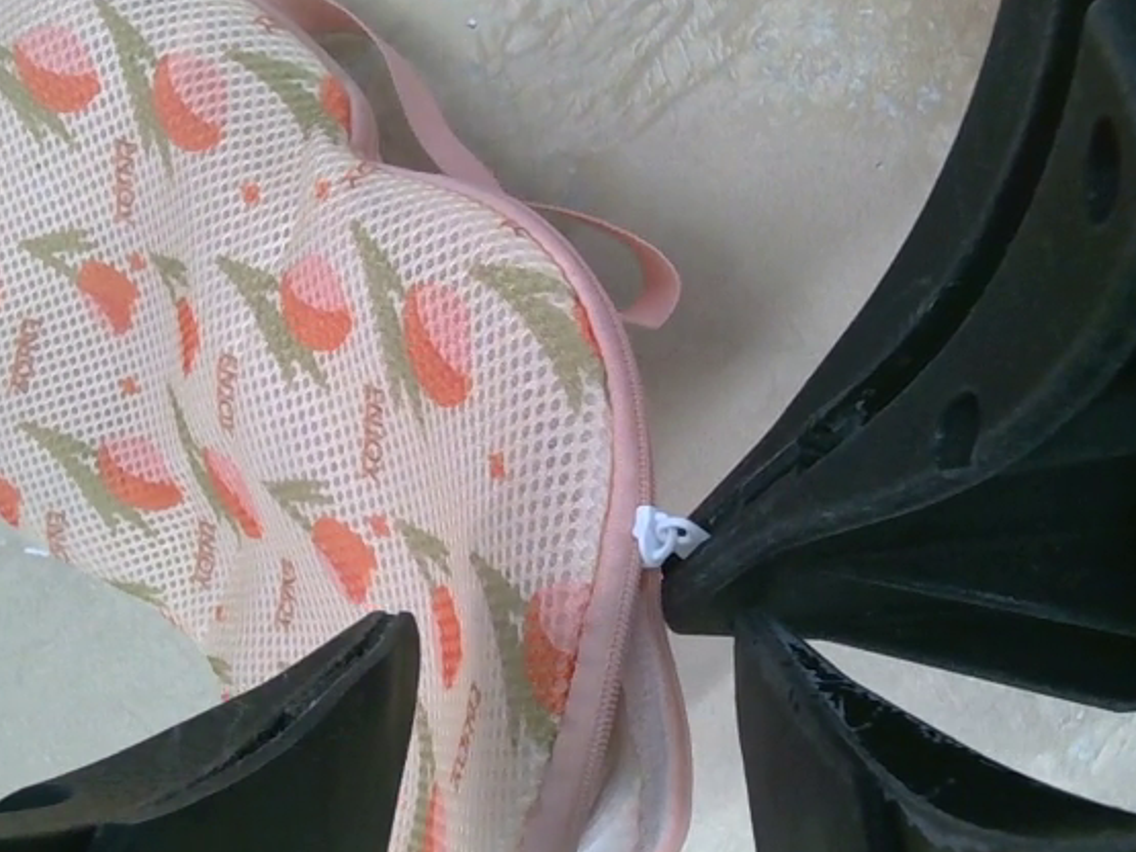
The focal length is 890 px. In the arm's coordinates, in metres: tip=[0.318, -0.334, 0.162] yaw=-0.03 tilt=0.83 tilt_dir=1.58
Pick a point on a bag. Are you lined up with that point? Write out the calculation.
Bag: pixel (258, 351)
Spot straight below the gripper: (574, 625)
Offset right in the picture ≈ -0.084 m
Offset up in the picture ≈ 0.056 m
Picture right, in the arm's axes = (cos(yaw), sin(yaw)) = (cos(-0.03), sin(-0.03)) = (1.000, -0.030)
Picture up, in the arm's axes = (-sin(yaw), cos(yaw)) = (0.030, 1.000)
Move = offset right * picture right + offset up * picture up = -0.084 * (1.000, -0.030) + 0.056 * (0.030, 1.000) = (-0.082, 0.059) m
Goal = tip + move = (0.318, -0.334) + (-0.082, 0.059) = (0.236, -0.275) m
Length of the move = sqrt((-0.082)^2 + 0.059^2) = 0.101 m
Lined up (within 0.02 m)? 0.101 >= 0.02, so no
